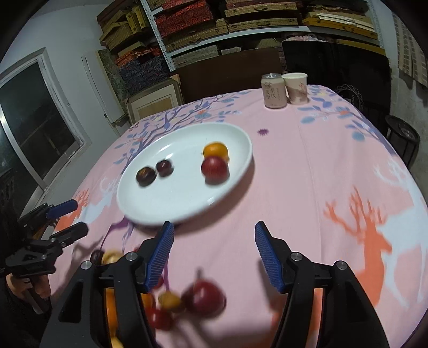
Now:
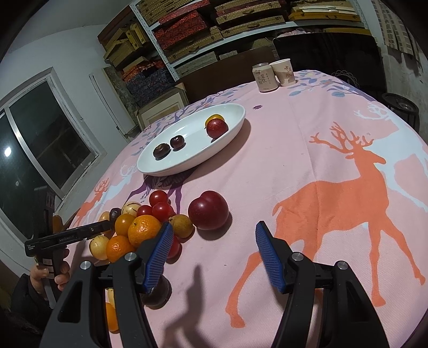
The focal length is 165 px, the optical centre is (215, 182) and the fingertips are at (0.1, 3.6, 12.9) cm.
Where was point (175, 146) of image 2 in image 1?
[162, 172]
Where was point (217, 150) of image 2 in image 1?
[213, 205]
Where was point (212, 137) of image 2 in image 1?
[206, 179]
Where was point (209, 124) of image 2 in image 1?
[205, 163]
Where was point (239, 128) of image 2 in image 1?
[243, 176]
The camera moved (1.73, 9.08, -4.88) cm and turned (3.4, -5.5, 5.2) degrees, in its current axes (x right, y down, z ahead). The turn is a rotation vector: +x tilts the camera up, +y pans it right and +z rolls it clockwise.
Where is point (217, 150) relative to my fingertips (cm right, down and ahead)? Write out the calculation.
In image 1: (213, 205)
Lens distortion: small
Without the rotation = (213, 205) rotated by (-3.4, 5.5, -5.2) degrees = (231, 215)
Parallax in y = 215 - 150 = 65 px
Pixels from centre = 215 - 182 = 33 px
Depth = (focal length * move down - pixels from centre * move ahead) / parallax = (165 * 9.08 - 33 * (-4.88)) / 65 = (1498.2 - (-161.04)) / 65 = 1659.24 / 65 = 25.5 cm
Right of the camera = (x - centre x) * depth / focal length = (217 - 215) * 25.5 / 165 = 0.3 cm
Down from the camera = (y - centre y) * depth / focal length = (150 - 182) * 25.5 / 165 = -4.9 cm
From the fingertips = (right, down, depth) - fingertips = (0.3, -4.9, 25.5) - (0.1, 3.6, 12.9) = (0.2, -8.5, 12.6) cm
Would closing now pinch that exact spot? no
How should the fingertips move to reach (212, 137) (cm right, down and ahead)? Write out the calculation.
In image 1: (206, 179)
Lens distortion: small
Without the rotation = (206, 179) rotated by (-3.4, 5.5, -5.2) degrees = (222, 189)
Parallax in y = 189 - 137 = 52 px
Pixels from centre = 189 - 182 = 7 px
Depth = (focal length * move down - pixels from centre * move ahead) / parallax = (165 * 9.08 - 7 * (-4.88)) / 52 = (1498.2 - (-34.16)) / 52 = 1532.36 / 52 = 29.5 cm
Right of the camera = (x - centre x) * depth / focal length = (212 - 215) * 29.5 / 165 = -0.5 cm
Down from the camera = (y - centre y) * depth / focal length = (137 - 182) * 29.5 / 165 = -8.0 cm
From the fingertips = (right, down, depth) - fingertips = (-0.5, -8.0, 29.5) - (0.1, 3.6, 12.9) = (-0.6, -11.6, 16.6) cm
Would closing now pinch that exact spot? no
